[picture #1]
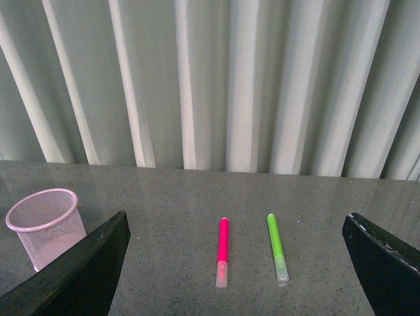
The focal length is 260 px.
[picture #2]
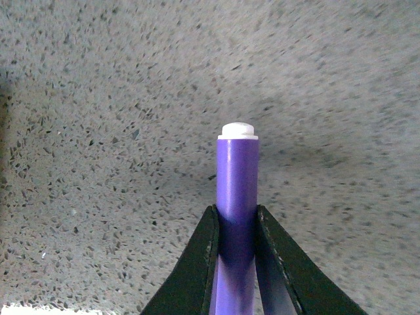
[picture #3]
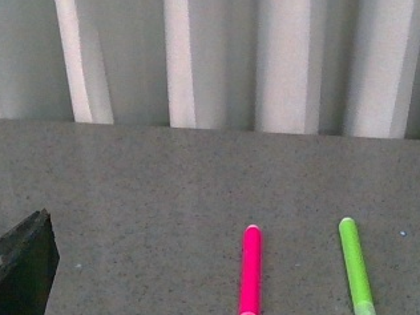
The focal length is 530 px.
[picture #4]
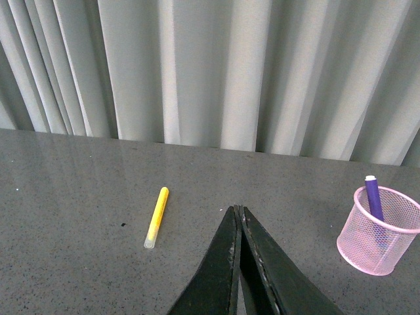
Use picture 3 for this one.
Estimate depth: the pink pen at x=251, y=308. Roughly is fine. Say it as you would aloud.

sixteen inches

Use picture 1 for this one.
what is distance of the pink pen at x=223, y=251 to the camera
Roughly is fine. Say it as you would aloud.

sixteen inches

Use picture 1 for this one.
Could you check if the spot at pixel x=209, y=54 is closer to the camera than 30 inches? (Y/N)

Y

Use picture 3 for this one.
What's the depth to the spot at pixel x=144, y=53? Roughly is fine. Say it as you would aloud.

twenty-six inches

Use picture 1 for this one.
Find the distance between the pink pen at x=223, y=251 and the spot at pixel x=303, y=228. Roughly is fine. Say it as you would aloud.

six inches

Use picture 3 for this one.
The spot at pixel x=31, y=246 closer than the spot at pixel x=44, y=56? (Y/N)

Y

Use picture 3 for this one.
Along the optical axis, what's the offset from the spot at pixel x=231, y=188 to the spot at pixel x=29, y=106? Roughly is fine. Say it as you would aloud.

six inches

